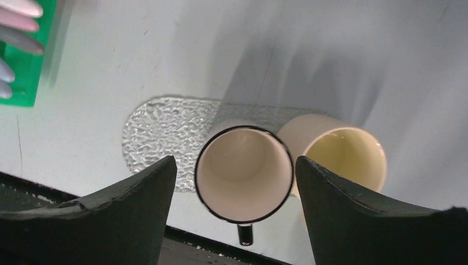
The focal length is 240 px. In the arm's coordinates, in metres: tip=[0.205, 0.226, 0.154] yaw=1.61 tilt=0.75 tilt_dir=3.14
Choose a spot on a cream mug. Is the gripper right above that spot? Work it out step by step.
Cream mug: pixel (244, 168)
Spot straight below the gripper: (231, 131)
Gap right in the image ≈ 0.017 m
Gap up in the image ≈ -0.048 m
Image right, in the arm's axes = (cos(yaw), sin(yaw)) = (cos(1.61), sin(1.61)) = (-0.039, 0.999)
Image up, in the arm's axes = (-sin(yaw), cos(yaw)) = (-0.999, -0.039)
Move = gap right × image right + gap up × image up = 0.017 × (-0.039, 0.999) + (-0.048) × (-0.999, -0.039) = (0.047, 0.019) m
Goal = tip + move = (0.205, 0.226) + (0.047, 0.019) = (0.252, 0.245) m
Length of the move = √(0.047² + 0.019²) = 0.051 m
Lined up (within 0.02 m)? 0.051 ≥ 0.02, so no
